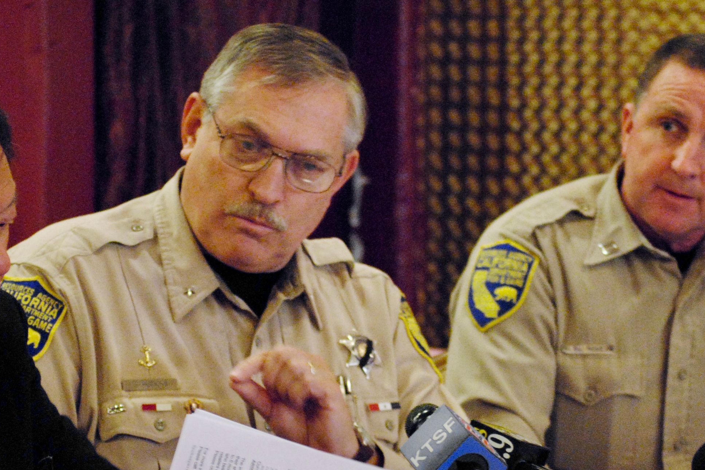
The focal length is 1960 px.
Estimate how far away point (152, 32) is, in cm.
272.1
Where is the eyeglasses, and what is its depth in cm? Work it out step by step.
Location: (264, 155)
Opposite edges: (213, 127), (334, 180)
Apparent size = √((334 - 213)² + (180 - 127)²) = 132 px
Physical size ≈ 13.6 cm
Distance = focal length × physical size / apparent size = 1960 × 13.6 / 132 = 201.9 cm
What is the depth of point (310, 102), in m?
2.007
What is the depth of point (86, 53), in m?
2.610
